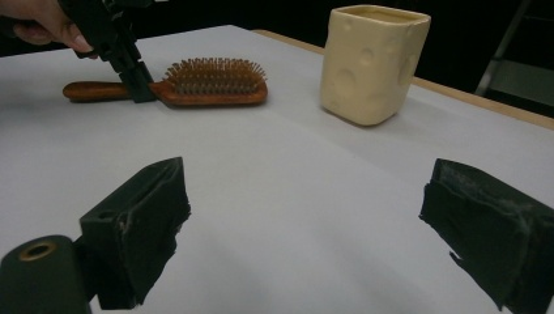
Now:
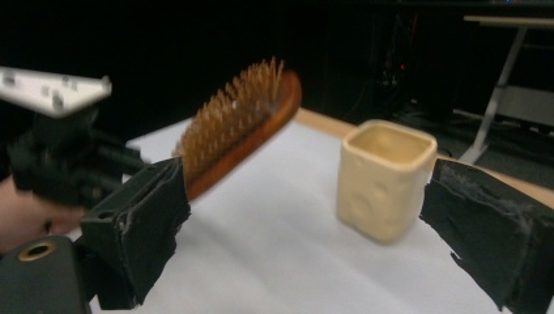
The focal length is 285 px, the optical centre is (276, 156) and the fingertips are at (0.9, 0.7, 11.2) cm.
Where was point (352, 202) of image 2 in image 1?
[335, 80]
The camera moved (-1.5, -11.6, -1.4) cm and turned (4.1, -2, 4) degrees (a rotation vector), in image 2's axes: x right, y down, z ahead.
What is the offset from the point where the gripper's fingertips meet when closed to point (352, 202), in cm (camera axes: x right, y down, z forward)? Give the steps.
In image 1: (335, 80)
Lens distortion: small
Without the rotation = (335, 80) rotated by (-4.1, 2, -4) degrees = (340, 97)
Parallax in y = 97 - 202 = -105 px
Pixels from centre = 97 - 156 = -59 px
Depth = (focal length * move down - pixels from centre * move ahead) / parallax = (285 * (-11.6) - (-59) * (-1.4)) / (-105) = (-3306 - 82.6) / (-105) = -3388.6 / (-105) = 32.3 cm
Right of the camera = (x - centre x) * depth / focal length = (352 - 276) * 32.3 / 285 = 8.6 cm
Down from the camera = (y - centre y) * depth / focal length = (202 - 156) * 32.3 / 285 = 5.2 cm
Offset = (right, down, depth) - fingertips = (8.6, 5.2, 32.3) - (0.9, 0.7, 11.2) = (7.7, 4.5, 21.1) cm
Would closing now pinch that exact spot? no
